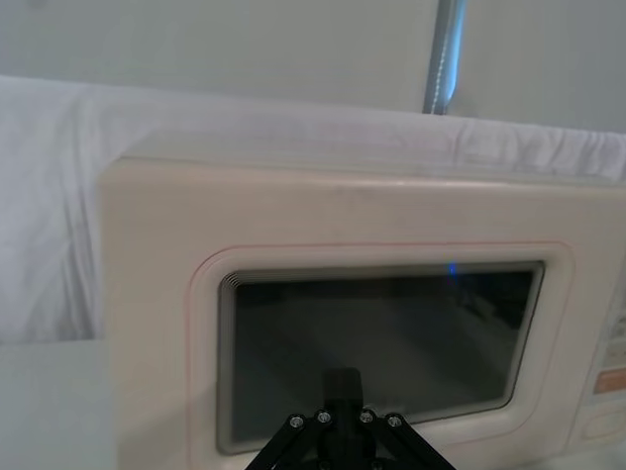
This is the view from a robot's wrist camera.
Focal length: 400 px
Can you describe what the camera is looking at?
A cream-coloured appliance that looks like a microwave fills much of the view, with a dark window outlined by a thin reddish line. White fabric hangs behind it, and part of a control panel with an orange-red button shows at the right edge. A black gripper reaches in from the bottom.
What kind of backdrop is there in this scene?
There is a white cloth with a plain pale grey surface above it.
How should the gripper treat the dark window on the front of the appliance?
Avoid knocking or scratching it.
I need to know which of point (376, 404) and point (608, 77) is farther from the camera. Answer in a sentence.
The more distant is point (608, 77).
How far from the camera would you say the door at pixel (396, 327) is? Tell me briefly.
25.7 centimetres or so.
